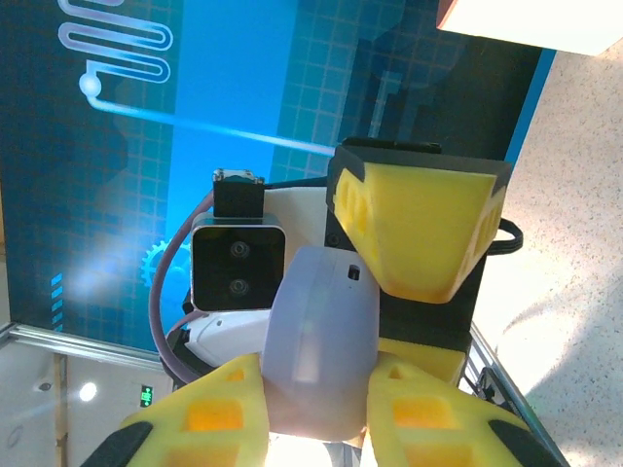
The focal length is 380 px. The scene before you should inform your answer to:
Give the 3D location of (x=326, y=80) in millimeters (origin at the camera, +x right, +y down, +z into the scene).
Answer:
(24, -274, 662)

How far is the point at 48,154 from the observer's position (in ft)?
2.390

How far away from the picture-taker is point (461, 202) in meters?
0.083

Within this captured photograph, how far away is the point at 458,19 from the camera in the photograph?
1.478 ft

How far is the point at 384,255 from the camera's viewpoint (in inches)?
3.51

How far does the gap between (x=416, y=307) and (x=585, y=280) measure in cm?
35.2

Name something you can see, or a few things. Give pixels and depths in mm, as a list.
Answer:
- case [321, 330]: 81 mm

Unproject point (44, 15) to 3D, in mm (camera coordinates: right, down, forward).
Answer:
(-464, -384, 653)

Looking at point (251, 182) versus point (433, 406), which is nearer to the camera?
point (433, 406)

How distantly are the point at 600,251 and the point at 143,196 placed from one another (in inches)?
28.71

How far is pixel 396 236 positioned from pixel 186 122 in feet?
2.262

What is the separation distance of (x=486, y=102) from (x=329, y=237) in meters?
0.619

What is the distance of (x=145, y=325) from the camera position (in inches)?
32.88

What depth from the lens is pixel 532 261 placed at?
20.38 inches

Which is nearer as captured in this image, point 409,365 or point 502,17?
point 409,365

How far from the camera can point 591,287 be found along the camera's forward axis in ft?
1.324

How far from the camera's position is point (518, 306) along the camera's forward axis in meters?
0.528
